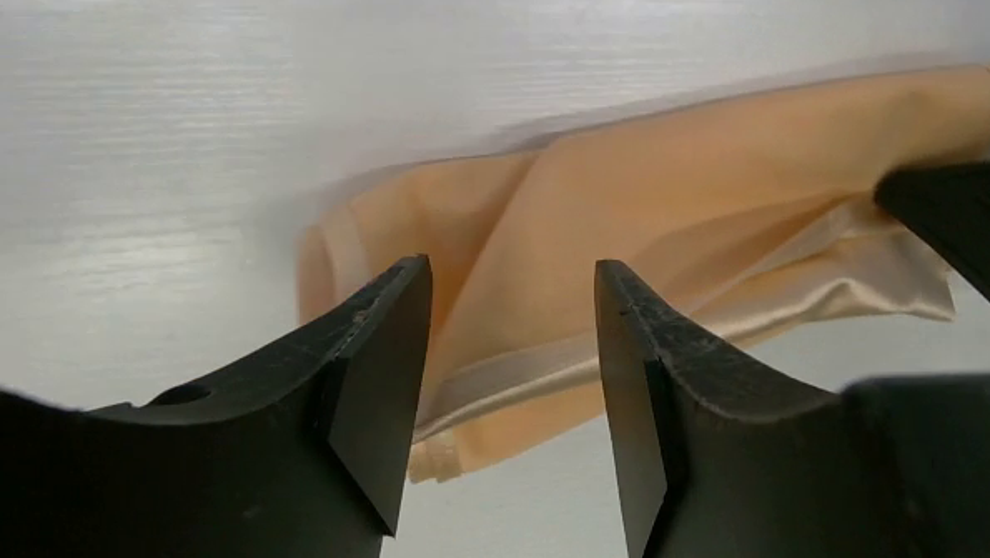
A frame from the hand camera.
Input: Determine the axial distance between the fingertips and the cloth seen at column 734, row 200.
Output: 59mm
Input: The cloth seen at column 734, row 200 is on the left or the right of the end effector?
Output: right
